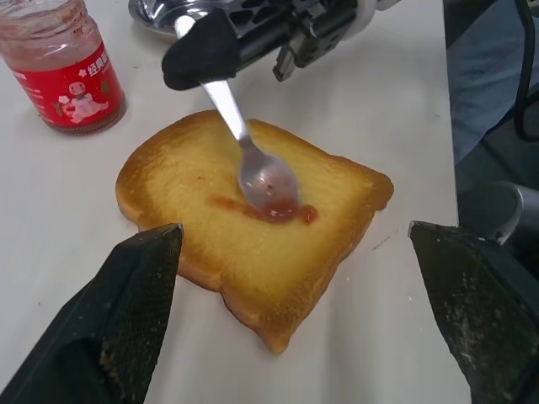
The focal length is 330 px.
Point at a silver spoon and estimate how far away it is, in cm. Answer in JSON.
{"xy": [268, 181], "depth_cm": 16.5}
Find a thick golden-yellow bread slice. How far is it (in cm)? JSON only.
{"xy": [272, 269], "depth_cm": 15.1}
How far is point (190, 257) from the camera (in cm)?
15.7
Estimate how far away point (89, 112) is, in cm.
22.5
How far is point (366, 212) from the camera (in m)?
0.177
